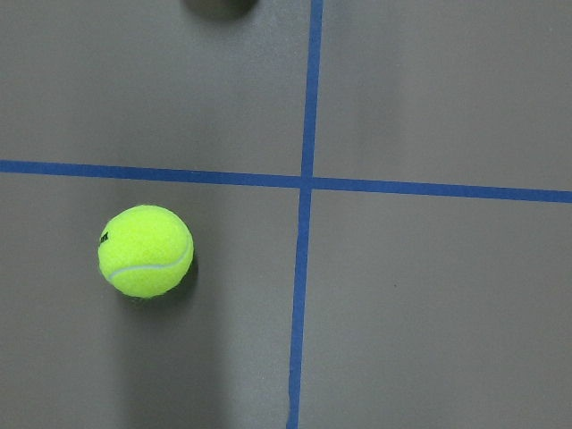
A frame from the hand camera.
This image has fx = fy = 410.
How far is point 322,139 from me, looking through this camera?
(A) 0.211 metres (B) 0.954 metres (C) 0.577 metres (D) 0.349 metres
D
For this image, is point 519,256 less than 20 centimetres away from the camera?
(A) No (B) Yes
A
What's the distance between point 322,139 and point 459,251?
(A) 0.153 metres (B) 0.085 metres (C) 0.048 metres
A
